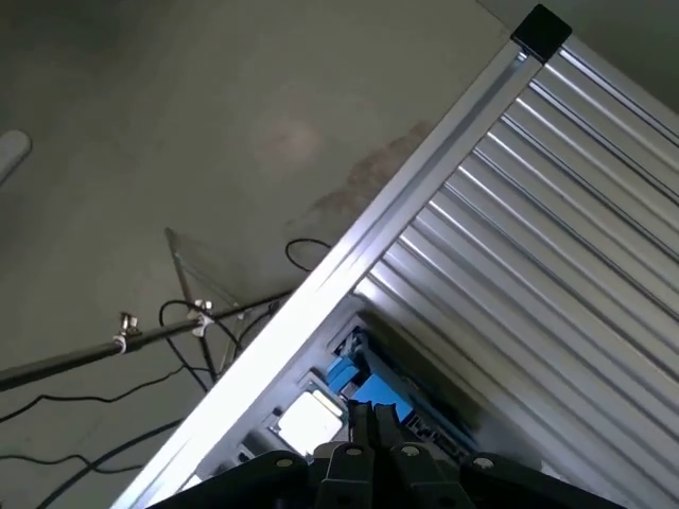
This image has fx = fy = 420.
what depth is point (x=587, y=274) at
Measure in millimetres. About 357mm.
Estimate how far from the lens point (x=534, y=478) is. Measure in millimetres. The depth is 95mm.
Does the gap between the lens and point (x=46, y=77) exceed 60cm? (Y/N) Y.
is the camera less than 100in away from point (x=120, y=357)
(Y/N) Y.
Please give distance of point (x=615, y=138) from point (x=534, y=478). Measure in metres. Around 0.365m, point to point.
